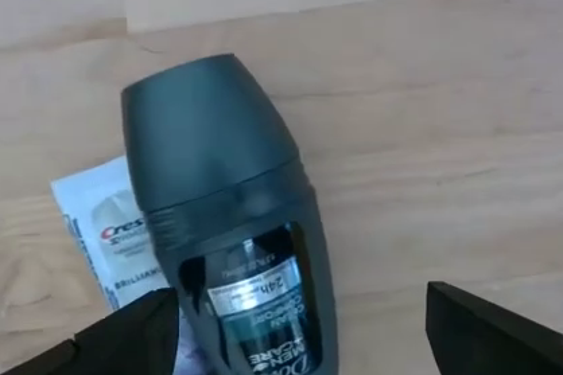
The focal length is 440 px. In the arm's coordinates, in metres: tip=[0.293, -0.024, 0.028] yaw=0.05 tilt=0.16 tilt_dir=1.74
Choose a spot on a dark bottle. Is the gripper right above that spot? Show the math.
Dark bottle: pixel (228, 230)
Spot straight below the gripper: (298, 286)
Offset right in the image ~ -0.018 m
Offset up in the image ~ 0.016 m
Image right, in the arm's axes = (cos(yaw), sin(yaw)) = (cos(0.05), sin(0.05)) = (0.999, 0.050)
Image up, in the arm's axes = (-sin(yaw), cos(yaw)) = (-0.050, 0.999)
Move = offset right * image right + offset up * image up = -0.018 * (0.999, 0.050) + 0.016 * (-0.050, 0.999) = (-0.019, 0.015) m
Goal = tip + move = (0.293, -0.024) + (-0.019, 0.015) = (0.274, -0.009) m
Length of the move = sqrt((-0.019)**2 + 0.015**2) = 0.024 m
Lined up (within 0.02 m)? 0.024 >= 0.02, so no
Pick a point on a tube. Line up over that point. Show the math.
Tube: pixel (128, 265)
Spot straight below the gripper: (298, 286)
Offset right in the image ~ -0.053 m
Offset up in the image ~ -0.001 m
Image right, in the arm's axes = (cos(yaw), sin(yaw)) = (cos(0.05), sin(0.05)) = (0.999, 0.050)
Image up, in the arm's axes = (-sin(yaw), cos(yaw)) = (-0.050, 0.999)
Move = offset right * image right + offset up * image up = -0.053 * (0.999, 0.050) + (-0.001) * (-0.050, 0.999) = (-0.053, -0.004) m
Goal = tip + move = (0.293, -0.024) + (-0.053, -0.004) = (0.240, -0.028) m
Length of the move = sqrt((-0.053)**2 + (-0.004)**2) = 0.053 m
Lined up already (within 0.02 m)? 0.053 >= 0.02, so no
